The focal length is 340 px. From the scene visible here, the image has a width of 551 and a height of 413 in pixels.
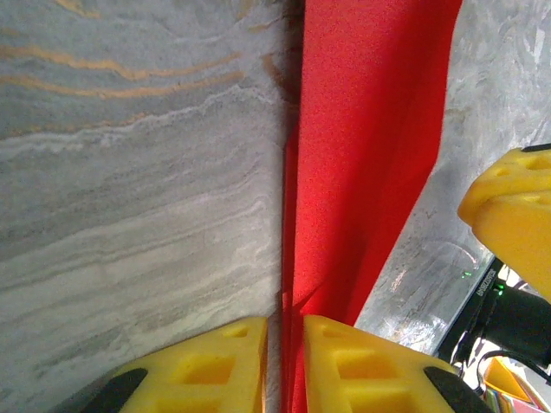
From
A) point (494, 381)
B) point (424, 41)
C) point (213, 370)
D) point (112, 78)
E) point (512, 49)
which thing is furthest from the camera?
point (494, 381)

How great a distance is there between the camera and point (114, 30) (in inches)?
1.97

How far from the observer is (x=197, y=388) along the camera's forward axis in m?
0.06

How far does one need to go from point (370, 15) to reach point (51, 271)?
0.09m

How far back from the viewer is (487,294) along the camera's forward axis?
33.3cm

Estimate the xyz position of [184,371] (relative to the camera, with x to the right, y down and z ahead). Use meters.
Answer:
(-0.018, 0.033, 0.068)

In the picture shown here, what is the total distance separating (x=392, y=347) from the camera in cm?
7.0

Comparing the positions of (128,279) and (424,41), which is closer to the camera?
(128,279)

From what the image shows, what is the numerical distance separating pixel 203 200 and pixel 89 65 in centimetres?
3.1

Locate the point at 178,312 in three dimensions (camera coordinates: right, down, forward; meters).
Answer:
(-0.021, 0.023, 0.074)

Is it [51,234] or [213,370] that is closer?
[51,234]

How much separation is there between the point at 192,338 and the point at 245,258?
22mm

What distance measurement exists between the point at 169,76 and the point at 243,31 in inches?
0.73

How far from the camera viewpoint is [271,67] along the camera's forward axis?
0.07 m

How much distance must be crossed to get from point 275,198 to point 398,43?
0.06 m

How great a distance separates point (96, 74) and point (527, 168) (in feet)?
0.48

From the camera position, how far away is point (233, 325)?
3.24 inches

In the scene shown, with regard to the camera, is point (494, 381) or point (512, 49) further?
point (494, 381)

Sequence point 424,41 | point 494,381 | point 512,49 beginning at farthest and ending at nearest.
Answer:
point 494,381, point 512,49, point 424,41

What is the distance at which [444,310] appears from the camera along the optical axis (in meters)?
0.26

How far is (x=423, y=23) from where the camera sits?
0.322ft

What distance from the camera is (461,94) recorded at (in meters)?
0.16

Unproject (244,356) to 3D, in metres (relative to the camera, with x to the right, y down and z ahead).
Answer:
(-0.006, 0.030, 0.068)
